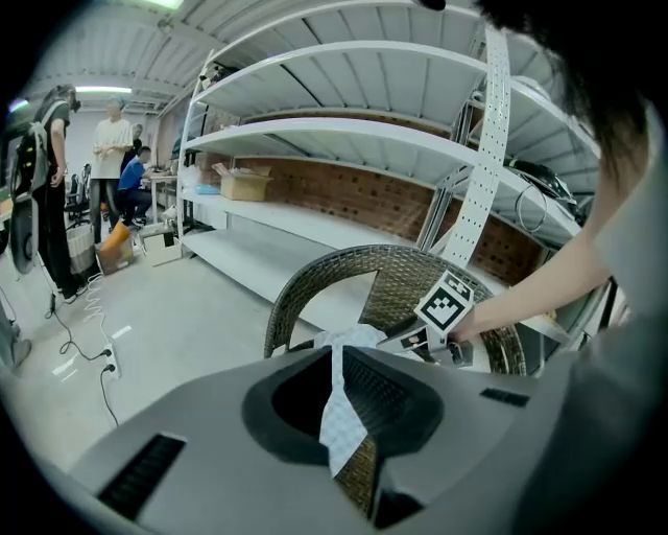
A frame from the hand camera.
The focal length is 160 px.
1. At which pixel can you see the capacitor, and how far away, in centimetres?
No capacitor in view, so I can't say.
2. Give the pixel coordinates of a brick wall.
column 365, row 193
